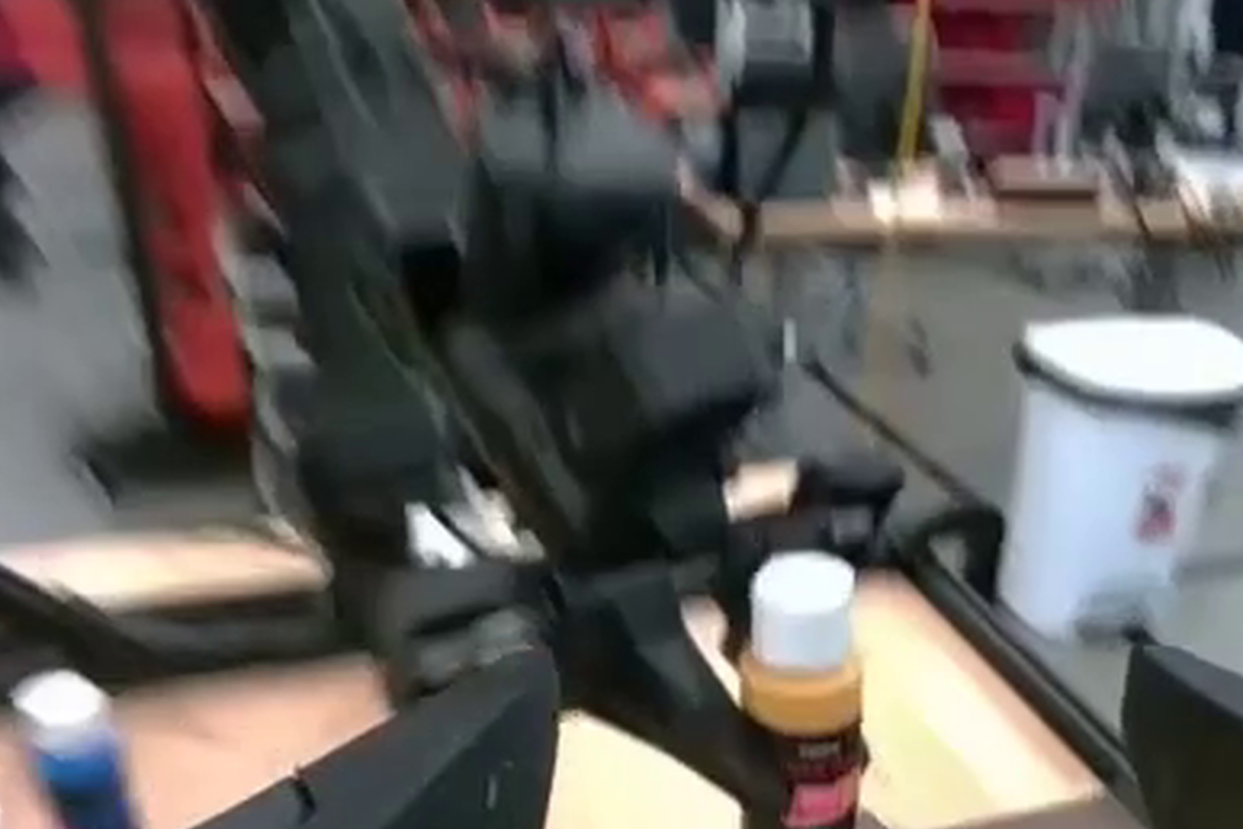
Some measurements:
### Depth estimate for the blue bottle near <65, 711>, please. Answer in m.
0.429

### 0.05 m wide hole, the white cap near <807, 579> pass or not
yep

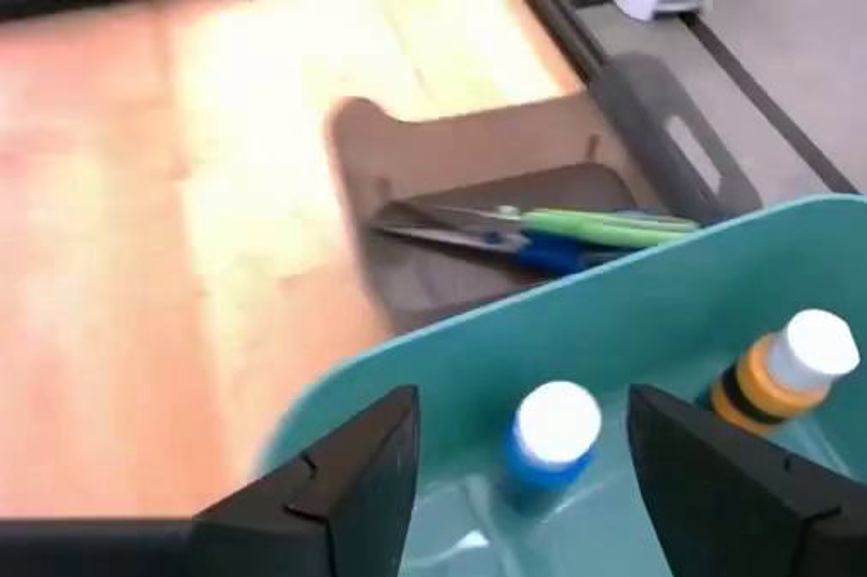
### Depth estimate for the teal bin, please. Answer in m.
0.237

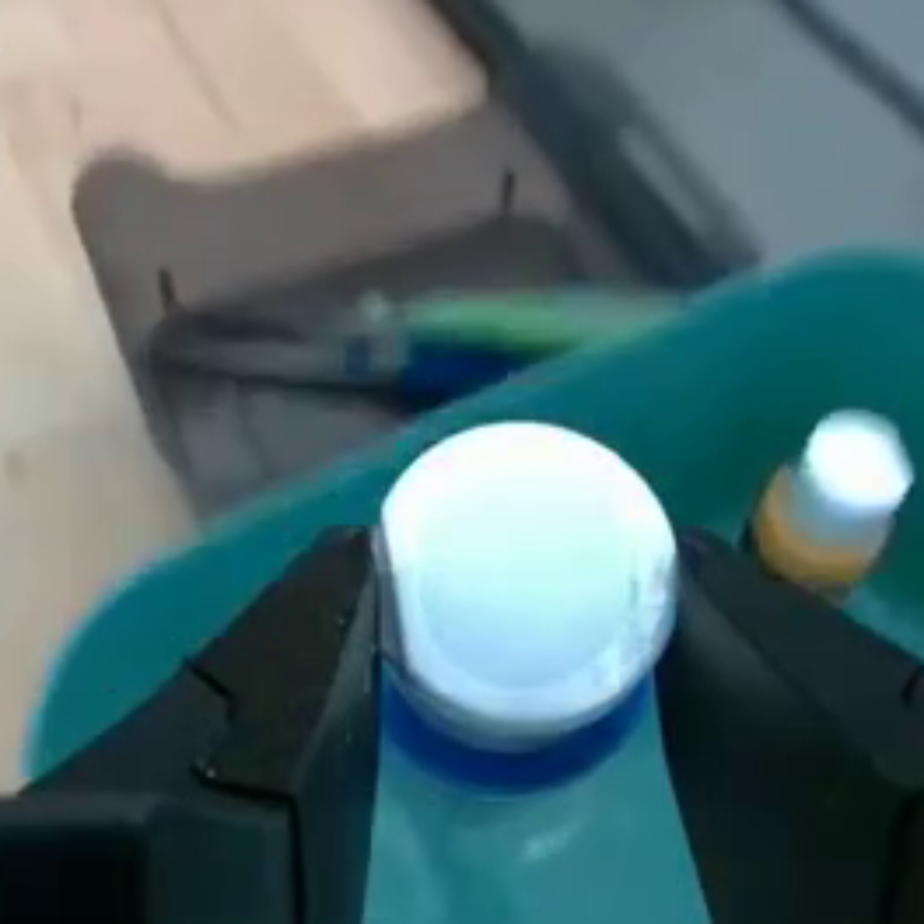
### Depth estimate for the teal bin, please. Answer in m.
0.317

